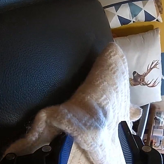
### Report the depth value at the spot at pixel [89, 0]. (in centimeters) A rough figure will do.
About 18 centimeters.

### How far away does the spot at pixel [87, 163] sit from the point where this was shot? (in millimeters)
About 149 millimeters from the camera.

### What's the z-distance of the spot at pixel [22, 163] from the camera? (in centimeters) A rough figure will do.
Around 6 centimeters.

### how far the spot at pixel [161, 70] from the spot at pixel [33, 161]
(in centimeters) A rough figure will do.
~81 centimeters

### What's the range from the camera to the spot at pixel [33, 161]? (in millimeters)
It's roughly 63 millimeters from the lens.

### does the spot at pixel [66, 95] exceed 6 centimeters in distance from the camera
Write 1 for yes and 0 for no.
1

